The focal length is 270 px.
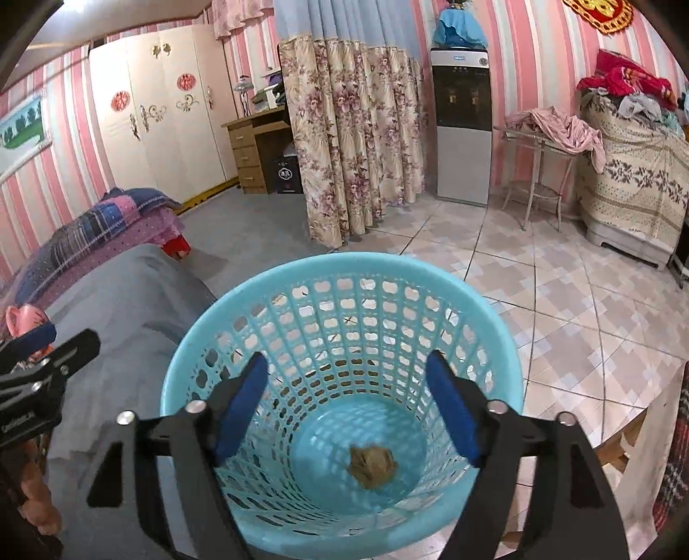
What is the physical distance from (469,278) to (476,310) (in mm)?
875

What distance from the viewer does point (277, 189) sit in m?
2.163

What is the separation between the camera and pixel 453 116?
1.269 m

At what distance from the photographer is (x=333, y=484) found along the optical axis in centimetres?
27.0

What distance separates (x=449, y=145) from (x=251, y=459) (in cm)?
170.0

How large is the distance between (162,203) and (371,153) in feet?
3.370

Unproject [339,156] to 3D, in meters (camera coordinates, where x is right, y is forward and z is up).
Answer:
(-0.025, 0.989, 0.510)

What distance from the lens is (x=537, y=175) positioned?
118.6 centimetres

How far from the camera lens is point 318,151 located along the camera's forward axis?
90.8 cm

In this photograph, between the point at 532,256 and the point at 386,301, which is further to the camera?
the point at 532,256

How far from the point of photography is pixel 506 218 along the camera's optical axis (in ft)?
4.423

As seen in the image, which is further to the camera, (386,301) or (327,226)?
(327,226)

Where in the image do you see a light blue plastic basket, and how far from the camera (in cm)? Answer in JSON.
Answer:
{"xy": [345, 276], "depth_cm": 26.4}

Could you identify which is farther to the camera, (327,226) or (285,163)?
(285,163)

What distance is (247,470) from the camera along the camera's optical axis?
0.181 m

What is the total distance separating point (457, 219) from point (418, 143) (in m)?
0.489

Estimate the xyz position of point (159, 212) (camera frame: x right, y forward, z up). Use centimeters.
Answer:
(-90.2, 102.2, 34.2)

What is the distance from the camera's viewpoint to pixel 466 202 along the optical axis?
5.050ft
